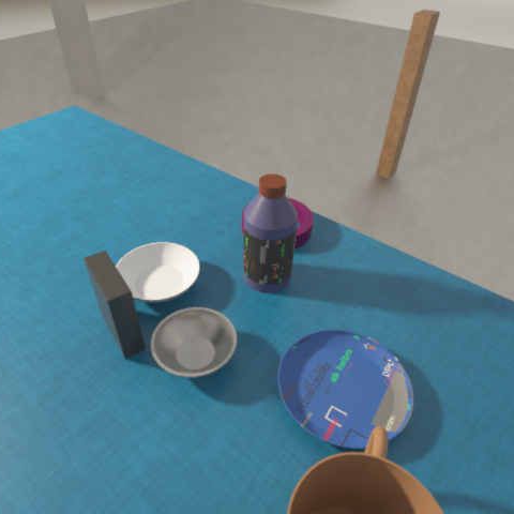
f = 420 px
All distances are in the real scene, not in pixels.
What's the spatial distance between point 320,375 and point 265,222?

6.8 inches

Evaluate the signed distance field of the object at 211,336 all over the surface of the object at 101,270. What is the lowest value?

0.5 inches

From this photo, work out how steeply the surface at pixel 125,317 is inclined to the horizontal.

90 deg

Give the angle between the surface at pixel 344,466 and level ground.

89 deg

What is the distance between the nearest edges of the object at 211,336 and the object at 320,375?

1.9 inches

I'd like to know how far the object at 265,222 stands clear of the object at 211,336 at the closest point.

2.9 inches

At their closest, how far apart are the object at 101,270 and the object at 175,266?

0.2 inches

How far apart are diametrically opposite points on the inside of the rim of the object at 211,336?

3.3 inches

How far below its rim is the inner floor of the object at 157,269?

0.9 inches

